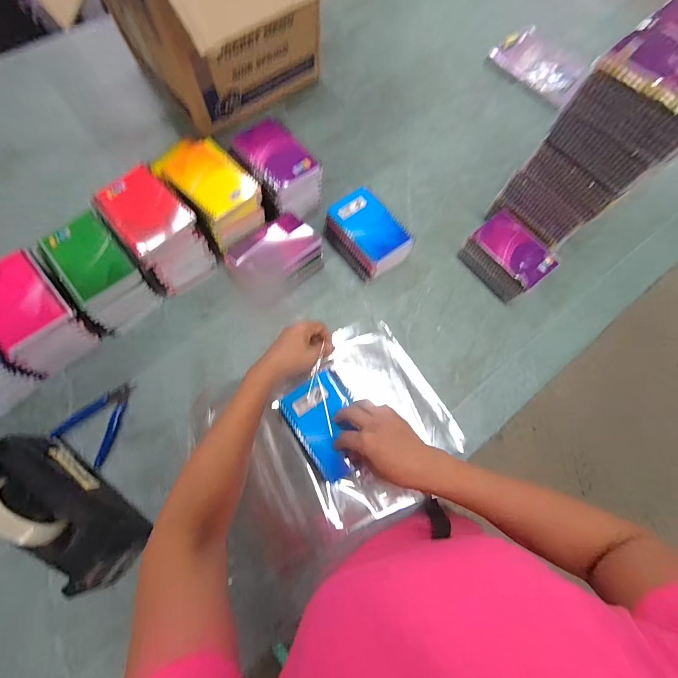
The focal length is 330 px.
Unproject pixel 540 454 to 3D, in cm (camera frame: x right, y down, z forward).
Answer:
(83.2, 47.4, 136.5)

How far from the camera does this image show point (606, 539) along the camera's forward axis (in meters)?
0.32

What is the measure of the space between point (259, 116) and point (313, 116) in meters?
0.12

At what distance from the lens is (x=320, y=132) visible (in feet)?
2.27

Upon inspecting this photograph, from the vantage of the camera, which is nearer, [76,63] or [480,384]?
[480,384]

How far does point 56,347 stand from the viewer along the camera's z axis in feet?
1.57

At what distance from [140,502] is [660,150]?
0.80m

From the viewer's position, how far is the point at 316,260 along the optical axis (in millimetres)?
563

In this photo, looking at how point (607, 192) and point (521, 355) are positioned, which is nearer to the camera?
point (607, 192)

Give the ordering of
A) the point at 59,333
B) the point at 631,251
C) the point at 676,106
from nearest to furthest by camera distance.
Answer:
the point at 676,106
the point at 59,333
the point at 631,251

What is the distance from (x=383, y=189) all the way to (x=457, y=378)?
0.39 meters

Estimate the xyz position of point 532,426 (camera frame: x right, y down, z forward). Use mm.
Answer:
(802, 363, 1375)

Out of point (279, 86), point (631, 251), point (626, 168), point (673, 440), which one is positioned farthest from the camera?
point (673, 440)

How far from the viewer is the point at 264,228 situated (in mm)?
559

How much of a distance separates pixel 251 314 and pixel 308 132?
0.42m

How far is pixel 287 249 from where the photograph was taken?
527mm

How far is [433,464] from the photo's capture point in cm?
35.6

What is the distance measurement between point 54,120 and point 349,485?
3.118ft

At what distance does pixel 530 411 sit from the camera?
4.540 feet

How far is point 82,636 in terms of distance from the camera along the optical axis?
1.390 ft

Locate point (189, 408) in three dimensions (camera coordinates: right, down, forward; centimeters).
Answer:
(-23.0, 10.7, 51.0)

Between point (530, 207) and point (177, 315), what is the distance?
608 mm

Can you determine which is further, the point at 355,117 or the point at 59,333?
the point at 355,117
